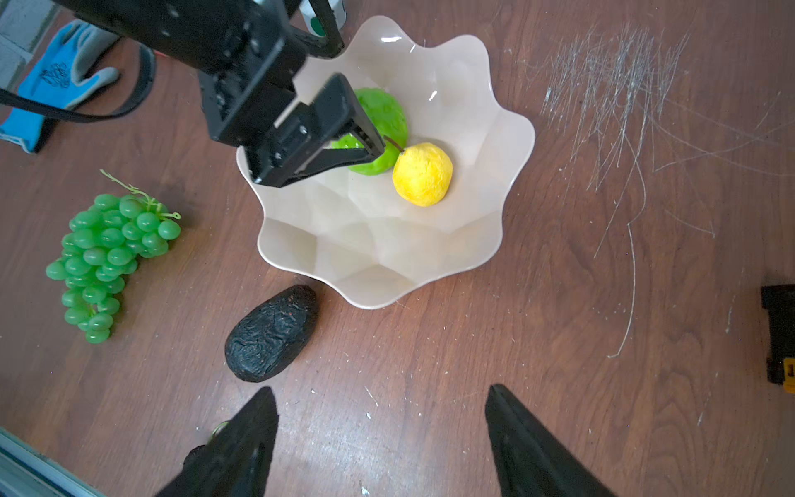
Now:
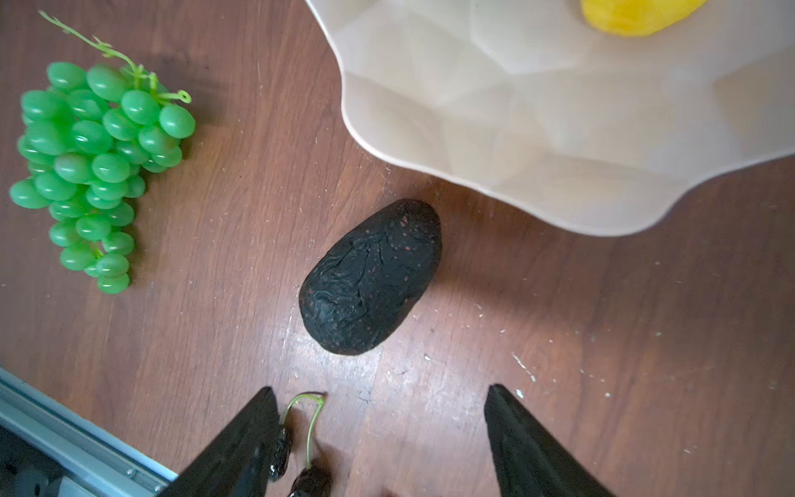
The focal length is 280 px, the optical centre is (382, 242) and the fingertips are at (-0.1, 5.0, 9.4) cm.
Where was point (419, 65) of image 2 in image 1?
[314, 211]
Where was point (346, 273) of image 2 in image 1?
[253, 327]
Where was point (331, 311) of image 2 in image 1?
[241, 349]
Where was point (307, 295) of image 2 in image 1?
[229, 340]
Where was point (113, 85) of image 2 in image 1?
[134, 209]
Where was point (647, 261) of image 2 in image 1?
[439, 326]
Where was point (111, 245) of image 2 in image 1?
[103, 307]
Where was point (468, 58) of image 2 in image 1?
[345, 207]
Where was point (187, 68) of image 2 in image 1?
[182, 193]
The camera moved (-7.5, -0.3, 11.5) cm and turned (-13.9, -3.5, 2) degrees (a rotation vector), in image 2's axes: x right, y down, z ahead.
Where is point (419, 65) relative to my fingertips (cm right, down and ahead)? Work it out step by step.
In image 1: (314, 211)
Lens distortion: small
With the camera's turn undone = (314, 211) rotated by (13.9, 3.5, -2) degrees = (326, 142)
Shift in x = 326 - 419 = -93 px
Pixels from centre = 326 - 382 = -56 px
Depth = (focal length · move right - pixels from centre · move ahead) / shift = (280 · (-7.5) - (-56) · 11.5) / (-93) = (-2100 - (-644)) / (-93) = -1456 / (-93) = 15.7 cm
Right of the camera ≈ 2.1 cm
Down from the camera ≈ -9.3 cm
From the fingertips = (right, down, depth) - fingertips = (2.1, -9.3, 15.7) - (-0.1, 5.0, 9.4) = (2.2, -14.3, 6.3) cm
Between the fingers? no
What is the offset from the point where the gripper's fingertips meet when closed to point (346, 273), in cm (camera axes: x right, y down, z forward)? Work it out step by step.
In image 1: (253, 327)
Lens distortion: small
With the camera's turn undone = (253, 327) rotated by (13.9, 3.5, -2) degrees = (280, 259)
Shift in x = 280 - 346 = -66 px
Pixels from centre = 280 - 382 = -102 px
Depth = (focal length · move right - pixels from centre · move ahead) / shift = (280 · (-7.5) - (-102) · 11.5) / (-66) = (-2100 - (-1173)) / (-66) = -927 / (-66) = 14.0 cm
Right of the camera ≈ -1.8 cm
Down from the camera ≈ 1.4 cm
From the fingertips = (right, down, depth) - fingertips = (-1.8, 1.4, 14.0) - (-0.1, 5.0, 9.4) = (-1.7, -3.6, 4.6) cm
Between the fingers? no
